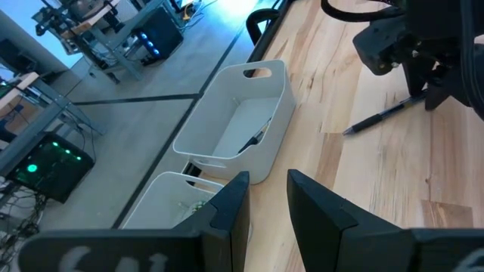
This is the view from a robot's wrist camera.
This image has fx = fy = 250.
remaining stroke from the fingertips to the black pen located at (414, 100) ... 23 cm.
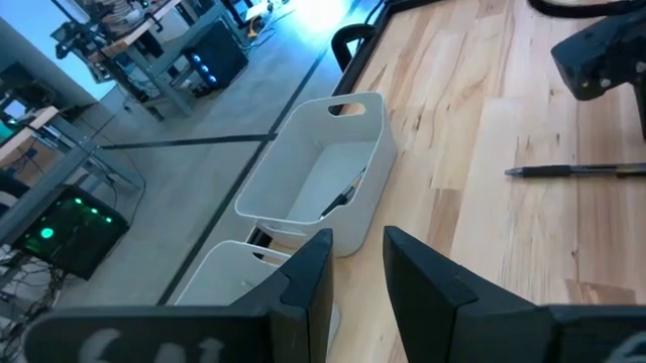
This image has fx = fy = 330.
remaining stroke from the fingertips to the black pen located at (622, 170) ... 18 cm.
